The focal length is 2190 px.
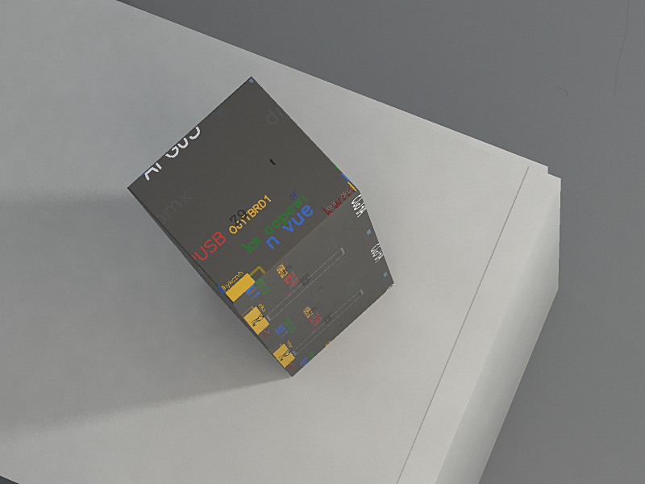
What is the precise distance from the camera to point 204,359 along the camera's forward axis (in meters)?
1.129

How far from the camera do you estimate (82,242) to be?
45.19 inches

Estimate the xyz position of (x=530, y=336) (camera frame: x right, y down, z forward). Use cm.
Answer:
(13.0, 5.9, 136.3)

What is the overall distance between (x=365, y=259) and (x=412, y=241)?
0.341 ft

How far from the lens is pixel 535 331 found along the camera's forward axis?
1.385m

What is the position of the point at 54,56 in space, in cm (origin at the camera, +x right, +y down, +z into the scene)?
(-14.3, -9.9, 117.0)

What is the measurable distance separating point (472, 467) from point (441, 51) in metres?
0.310

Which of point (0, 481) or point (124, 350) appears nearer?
point (124, 350)

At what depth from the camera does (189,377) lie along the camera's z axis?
3.699 ft

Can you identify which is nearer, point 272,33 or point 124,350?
point 124,350

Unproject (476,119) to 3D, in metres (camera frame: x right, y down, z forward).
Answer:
(0.103, -0.082, 1.465)

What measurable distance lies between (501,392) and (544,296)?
73 millimetres

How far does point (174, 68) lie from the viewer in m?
1.162

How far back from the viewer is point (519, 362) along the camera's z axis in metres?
1.354

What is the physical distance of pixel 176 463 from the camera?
1.119 metres

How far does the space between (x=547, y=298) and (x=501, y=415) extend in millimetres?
78

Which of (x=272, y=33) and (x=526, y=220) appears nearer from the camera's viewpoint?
(x=526, y=220)

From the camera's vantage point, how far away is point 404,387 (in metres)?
1.115

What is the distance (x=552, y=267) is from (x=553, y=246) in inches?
2.32

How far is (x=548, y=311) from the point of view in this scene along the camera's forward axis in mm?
1432

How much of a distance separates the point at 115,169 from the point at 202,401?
0.132 metres
